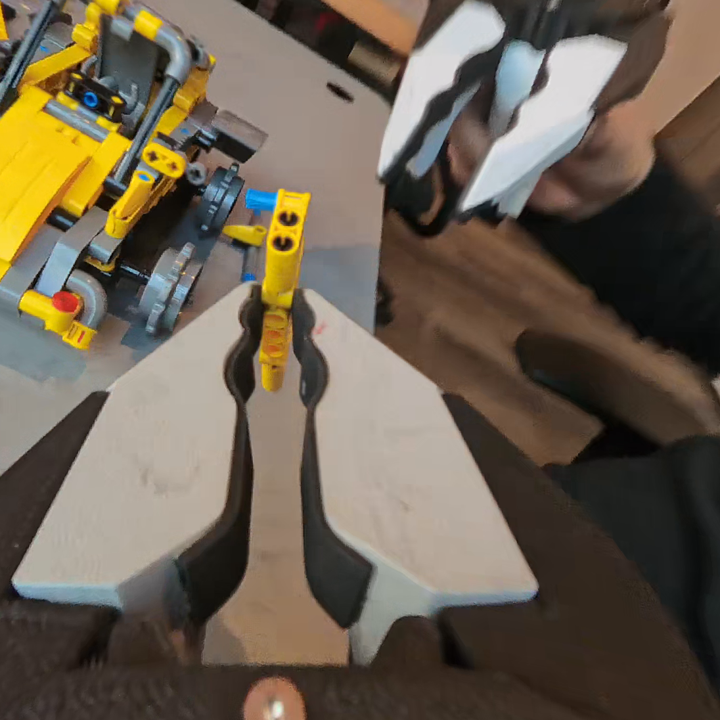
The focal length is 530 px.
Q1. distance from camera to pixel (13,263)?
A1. Around 152 mm.

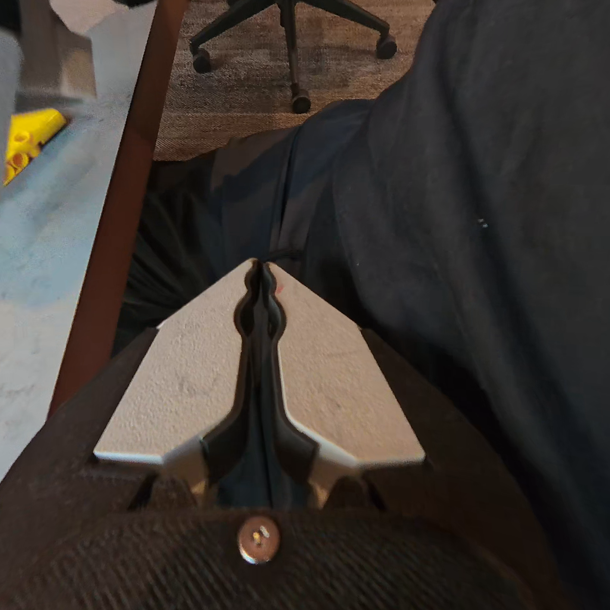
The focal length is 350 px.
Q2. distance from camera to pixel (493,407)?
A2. Around 92 mm.

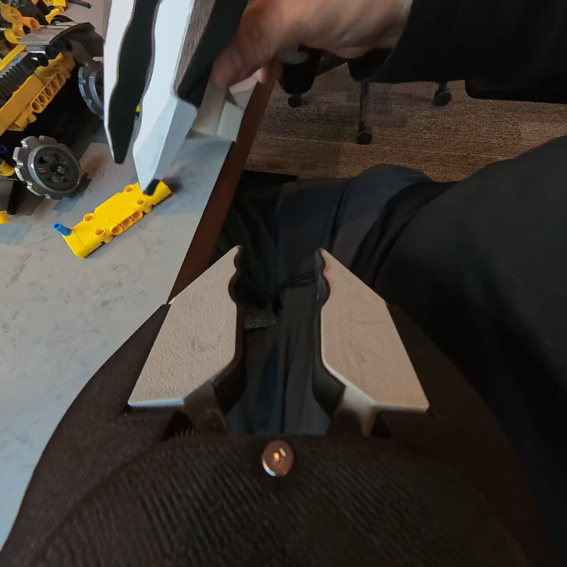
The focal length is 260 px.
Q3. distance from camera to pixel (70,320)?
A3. Around 155 mm.

